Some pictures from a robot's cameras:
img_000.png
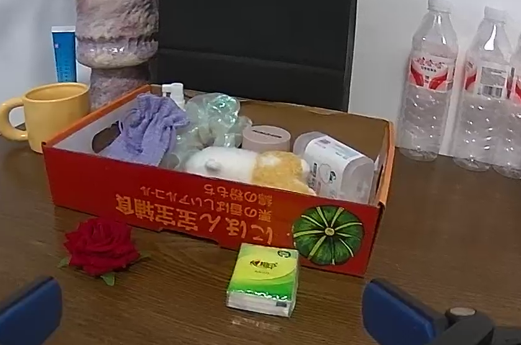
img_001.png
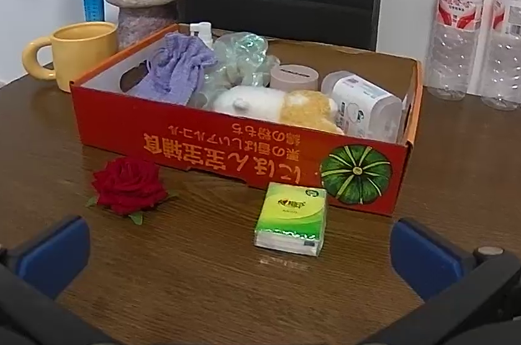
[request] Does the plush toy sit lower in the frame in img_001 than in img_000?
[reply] no
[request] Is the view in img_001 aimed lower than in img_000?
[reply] yes
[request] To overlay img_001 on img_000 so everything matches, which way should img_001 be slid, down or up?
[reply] down
